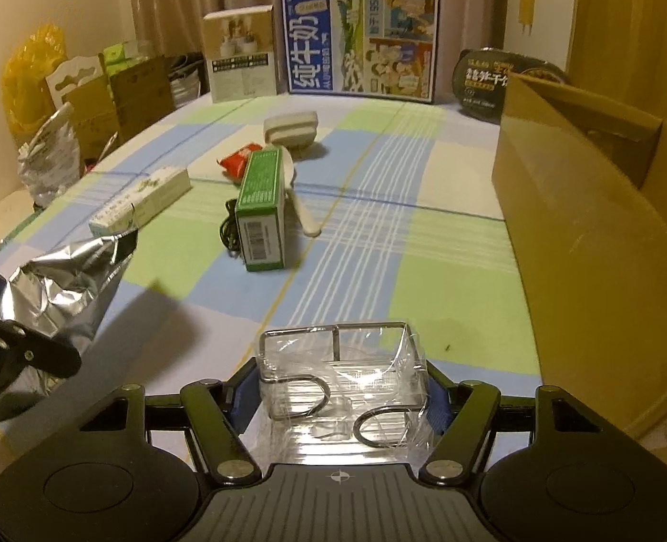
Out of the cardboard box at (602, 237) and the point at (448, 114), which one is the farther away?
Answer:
The point at (448, 114).
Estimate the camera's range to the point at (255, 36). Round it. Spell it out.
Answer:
Fifty-five centimetres.
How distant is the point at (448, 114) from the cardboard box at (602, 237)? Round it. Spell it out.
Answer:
Forty-nine centimetres.
